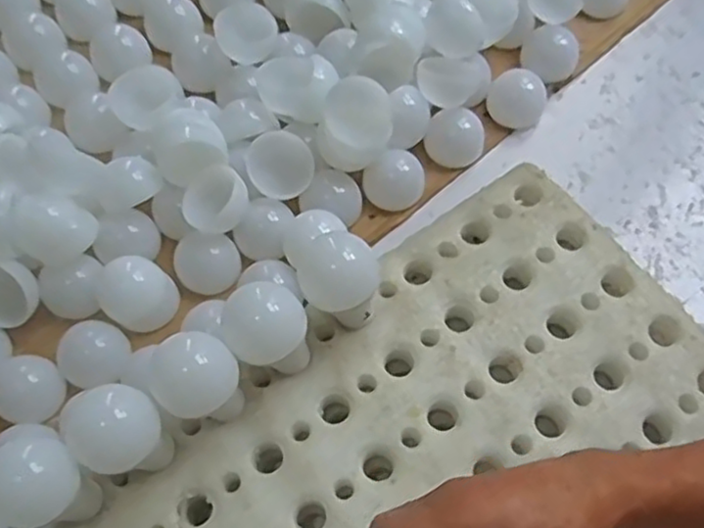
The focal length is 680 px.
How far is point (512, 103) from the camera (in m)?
0.741
